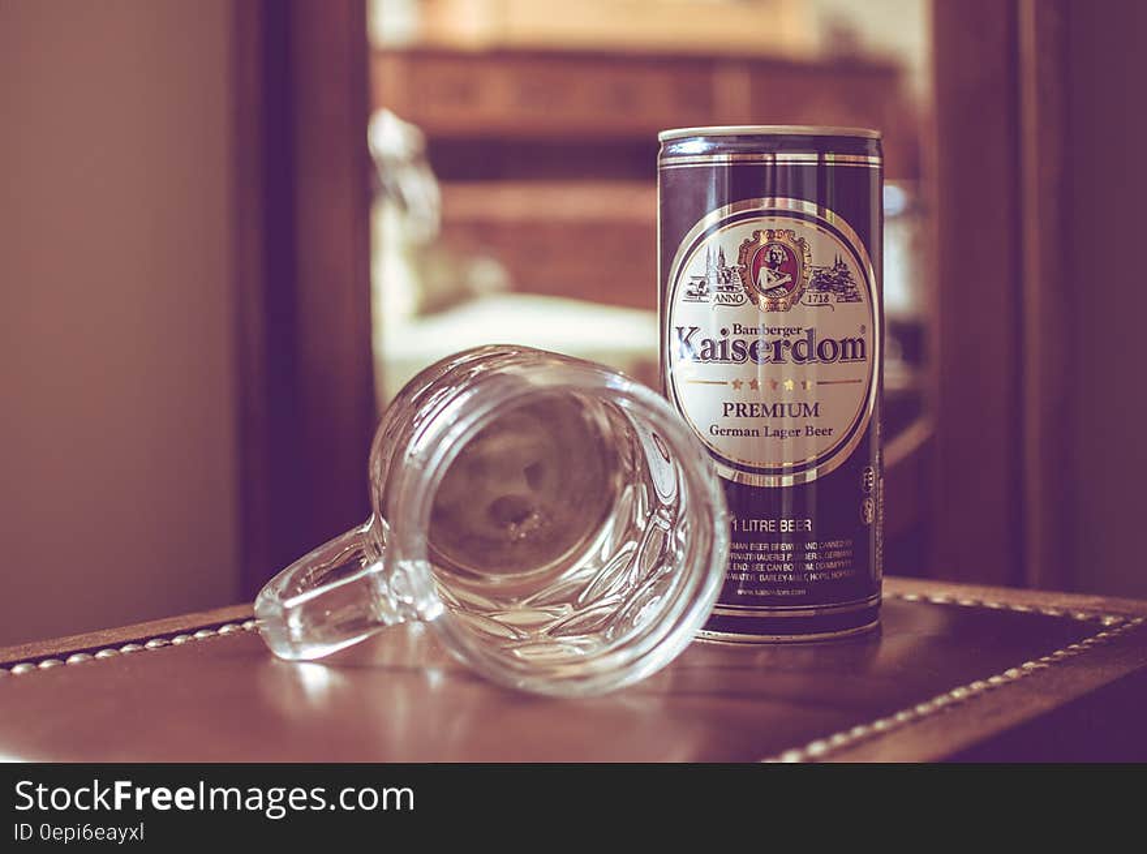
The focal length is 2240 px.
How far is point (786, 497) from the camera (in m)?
0.863
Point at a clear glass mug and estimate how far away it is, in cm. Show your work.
Pixel: (522, 527)
Opposite edges: (260, 593), (721, 496)
Size in the image = sqrt((721 - 260)^2 + (593 - 496)^2) = 471 px
Real size: about 18.0 cm
Depth = focal length * real size / size in the image = 2240 * 18.0 / 471 = 85.6 cm
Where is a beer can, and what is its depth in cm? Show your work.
Pixel: (780, 364)
Opposite edges: (756, 129), (807, 638)
Size in the image = sqrt((807 - 756)^2 + (638 - 129)^2) = 512 px
Real size: about 19.7 cm
Depth = focal length * real size / size in the image = 2240 * 19.7 / 512 = 86.2 cm
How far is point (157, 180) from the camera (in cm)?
121.2
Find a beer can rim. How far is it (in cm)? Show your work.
Pixel: (769, 131)
Opposite edges: (657, 136), (879, 131)
Size in the image = sqrt((879 - 657)^2 + (136 - 131)^2) = 222 px
Real size: about 8.4 cm
Depth = focal length * real size / size in the image = 2240 * 8.4 / 222 = 84.8 cm
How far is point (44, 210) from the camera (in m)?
1.147
